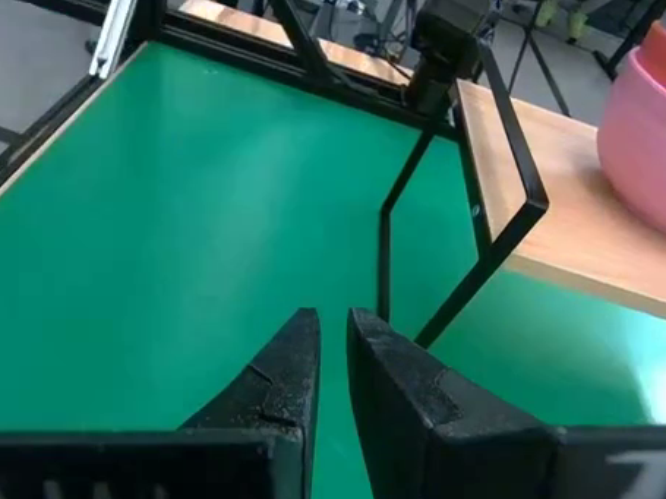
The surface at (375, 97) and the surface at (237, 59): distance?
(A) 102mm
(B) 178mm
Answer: B
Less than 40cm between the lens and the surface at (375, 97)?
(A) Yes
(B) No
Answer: B
